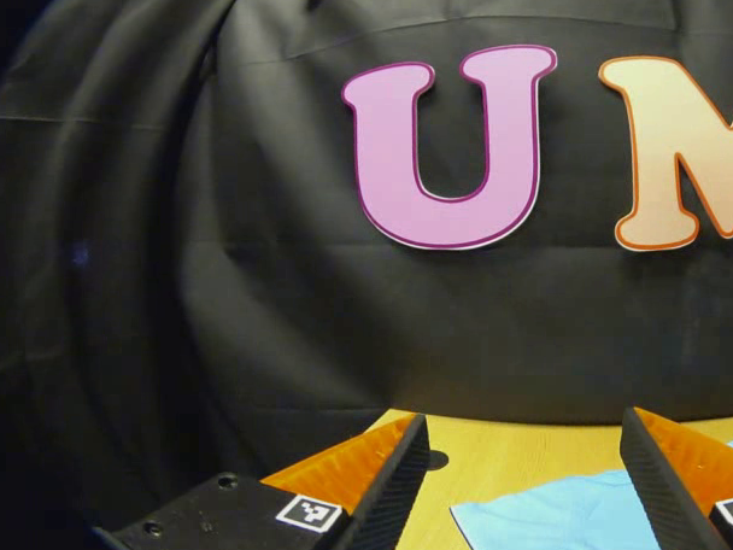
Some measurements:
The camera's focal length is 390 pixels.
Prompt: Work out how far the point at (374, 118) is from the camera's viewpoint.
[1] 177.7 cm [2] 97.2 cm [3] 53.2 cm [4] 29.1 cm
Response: [3] 53.2 cm

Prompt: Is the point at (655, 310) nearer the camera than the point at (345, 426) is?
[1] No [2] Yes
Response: [2] Yes

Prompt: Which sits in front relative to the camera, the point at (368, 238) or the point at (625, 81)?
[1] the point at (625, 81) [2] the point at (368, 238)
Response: [1] the point at (625, 81)

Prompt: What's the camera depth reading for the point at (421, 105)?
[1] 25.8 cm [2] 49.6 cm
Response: [2] 49.6 cm

